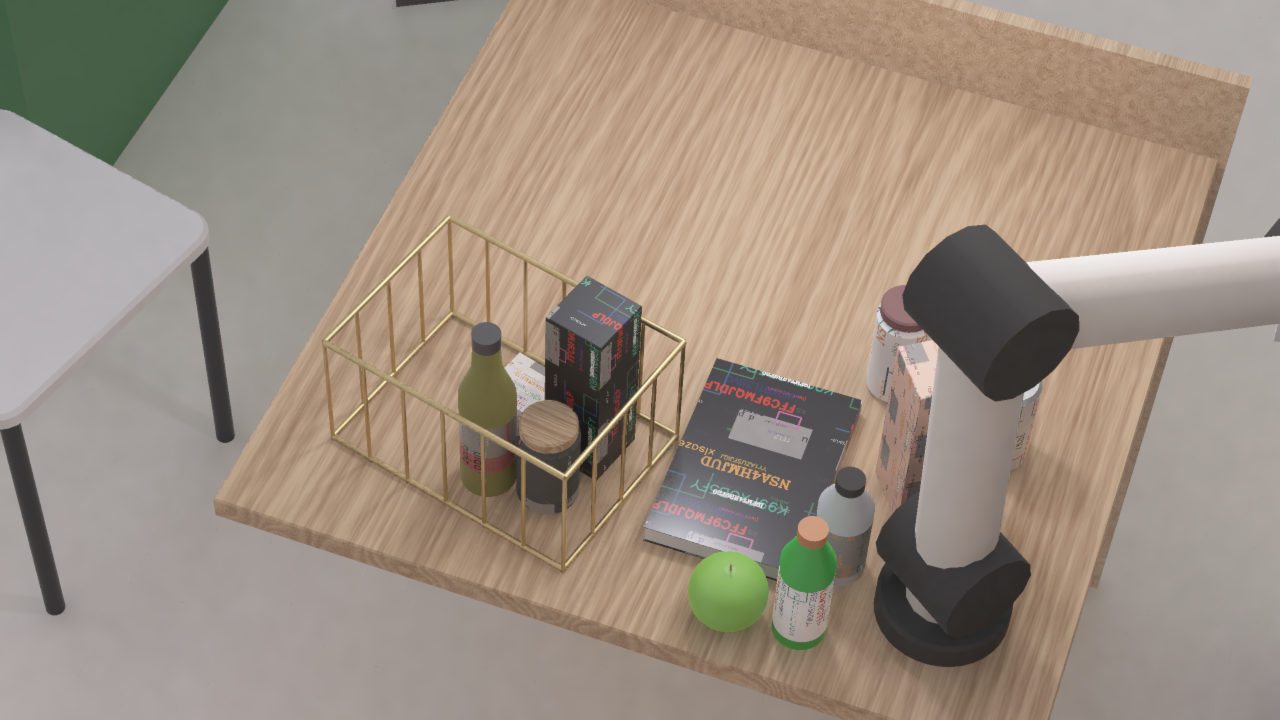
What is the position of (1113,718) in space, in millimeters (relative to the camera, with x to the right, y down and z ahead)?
(667, 505, 3575)

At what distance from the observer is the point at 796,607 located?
2509 millimetres

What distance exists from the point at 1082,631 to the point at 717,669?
1.24 meters

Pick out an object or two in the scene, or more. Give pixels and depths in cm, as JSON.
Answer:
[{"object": "book", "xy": [751, 465], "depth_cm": 268.3}]

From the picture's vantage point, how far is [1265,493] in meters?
3.84

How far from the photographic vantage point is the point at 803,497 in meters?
2.66

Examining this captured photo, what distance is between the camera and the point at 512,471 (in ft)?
8.74

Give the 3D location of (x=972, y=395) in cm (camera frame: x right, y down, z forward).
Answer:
(29.5, 3.1, 225.2)

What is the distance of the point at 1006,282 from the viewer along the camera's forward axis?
2.17 metres

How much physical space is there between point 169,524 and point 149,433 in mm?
176

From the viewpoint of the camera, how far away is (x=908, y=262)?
290.8 cm

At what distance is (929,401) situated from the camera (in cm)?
251.6

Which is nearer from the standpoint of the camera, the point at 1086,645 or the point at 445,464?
the point at 445,464

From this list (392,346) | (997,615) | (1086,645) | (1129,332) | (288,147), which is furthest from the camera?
(288,147)

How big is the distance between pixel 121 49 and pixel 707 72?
1357mm

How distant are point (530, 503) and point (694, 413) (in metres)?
0.21

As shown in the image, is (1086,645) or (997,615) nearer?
(997,615)

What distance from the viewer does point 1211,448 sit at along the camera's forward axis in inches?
153.20
